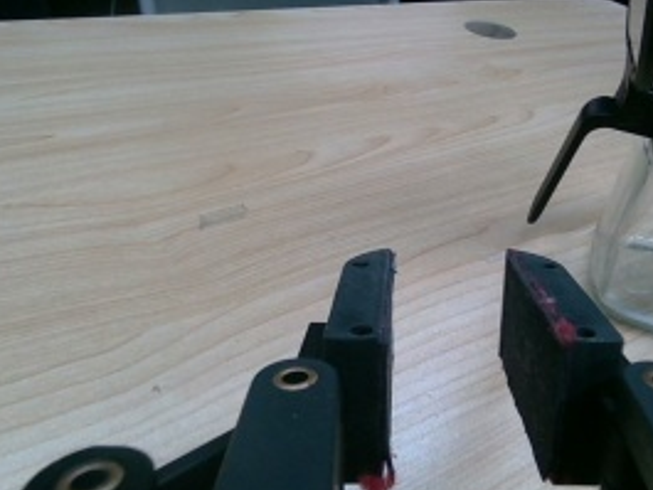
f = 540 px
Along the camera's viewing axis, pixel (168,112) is 321 millimeters out.
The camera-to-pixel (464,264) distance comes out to 229 millimeters.
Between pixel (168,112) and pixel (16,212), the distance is 108 millimeters.
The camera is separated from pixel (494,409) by 171 millimeters.
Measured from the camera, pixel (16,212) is 243 millimeters away.
